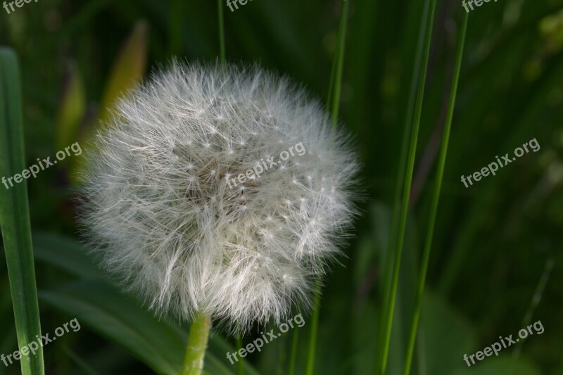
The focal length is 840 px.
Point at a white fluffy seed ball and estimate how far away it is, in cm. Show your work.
Position in the image: (210, 210)
Endpoints: (85, 183), (353, 206)
Apparent size = sqrt((353 - 85)^2 + (206 - 183)^2) = 269 px
Real size ≈ 4.4 cm
Depth = focal length * real size / apparent size = 840 * 4.4 / 269 = 13.7 cm
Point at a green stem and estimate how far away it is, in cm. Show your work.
Position in the image: (436, 195)
Endpoints: (405, 373), (464, 13)
Apparent size = sqrt((464 - 405)^2 + (373 - 13)^2) = 365 px
Real size ≈ 5.8 cm
Depth = focal length * real size / apparent size = 840 * 5.8 / 365 = 13.3 cm
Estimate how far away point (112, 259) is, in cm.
13.7
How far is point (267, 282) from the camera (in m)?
0.137
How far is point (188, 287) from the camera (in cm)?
13.2
